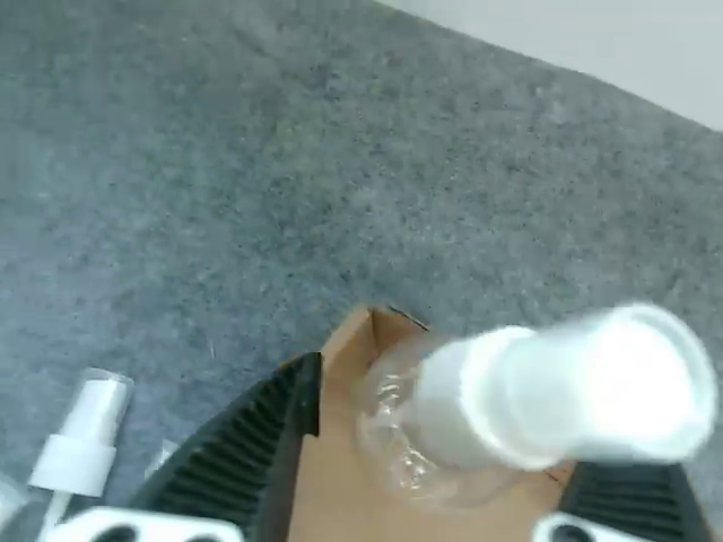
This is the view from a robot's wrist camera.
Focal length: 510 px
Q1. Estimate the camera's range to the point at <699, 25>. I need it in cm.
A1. I'd say 22 cm.

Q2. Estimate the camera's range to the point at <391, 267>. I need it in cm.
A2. I'd say 22 cm.

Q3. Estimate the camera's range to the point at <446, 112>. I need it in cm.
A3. I'd say 26 cm.

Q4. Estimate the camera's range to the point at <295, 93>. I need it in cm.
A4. I'd say 25 cm.

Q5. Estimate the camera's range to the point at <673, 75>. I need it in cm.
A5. I'd say 25 cm.

